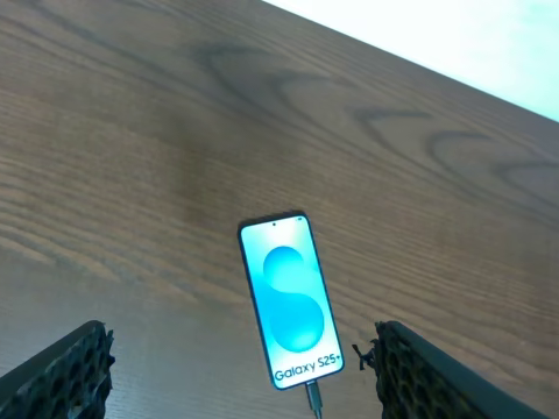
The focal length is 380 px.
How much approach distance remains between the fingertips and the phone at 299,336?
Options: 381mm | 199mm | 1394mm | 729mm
199mm
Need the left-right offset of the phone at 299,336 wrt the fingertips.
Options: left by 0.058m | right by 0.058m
right by 0.058m
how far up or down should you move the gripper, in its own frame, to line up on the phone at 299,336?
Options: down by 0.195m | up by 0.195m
down by 0.195m
